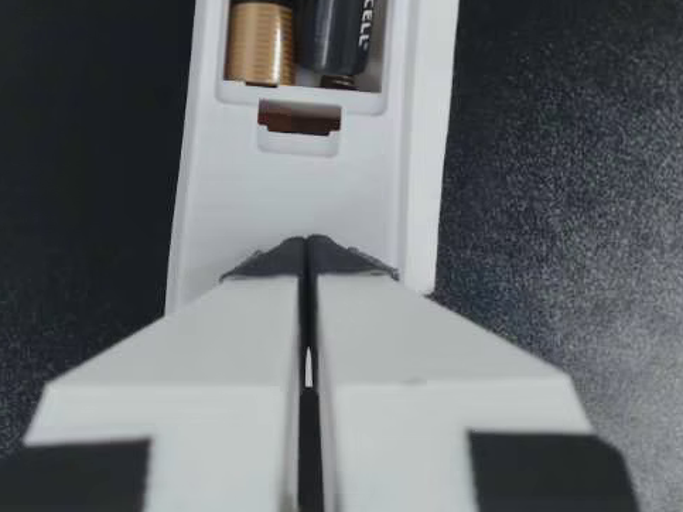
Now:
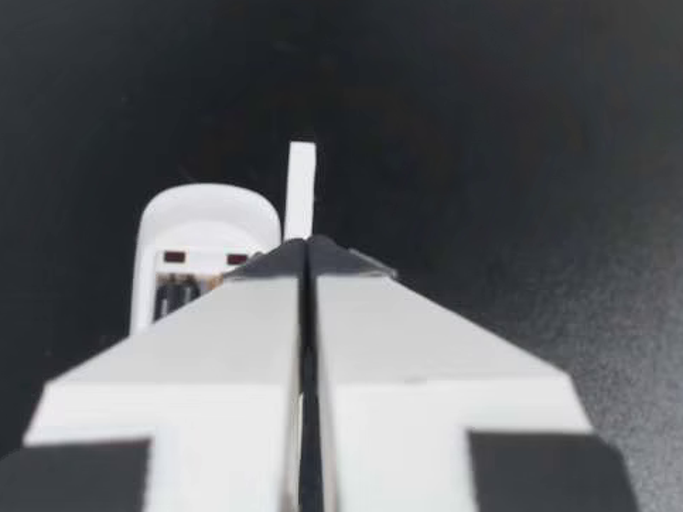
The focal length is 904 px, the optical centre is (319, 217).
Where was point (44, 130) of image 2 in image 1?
out of view
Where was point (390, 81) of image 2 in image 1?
out of view
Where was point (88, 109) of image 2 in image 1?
out of view
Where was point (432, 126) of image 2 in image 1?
out of view
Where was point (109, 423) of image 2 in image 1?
on the gripper
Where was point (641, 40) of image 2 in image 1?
out of view
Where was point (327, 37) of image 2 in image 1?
out of view
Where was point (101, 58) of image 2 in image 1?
out of view
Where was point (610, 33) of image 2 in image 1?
out of view
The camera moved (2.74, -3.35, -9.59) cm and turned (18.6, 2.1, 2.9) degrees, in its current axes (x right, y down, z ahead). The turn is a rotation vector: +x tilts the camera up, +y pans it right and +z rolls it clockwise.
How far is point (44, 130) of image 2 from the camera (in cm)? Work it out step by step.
Match in image 1: out of view, so can't triangulate
Estimated depth ≈ 32.2 cm
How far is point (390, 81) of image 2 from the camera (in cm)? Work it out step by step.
Match in image 1: out of view, so can't triangulate
Estimated depth ≈ 33.5 cm
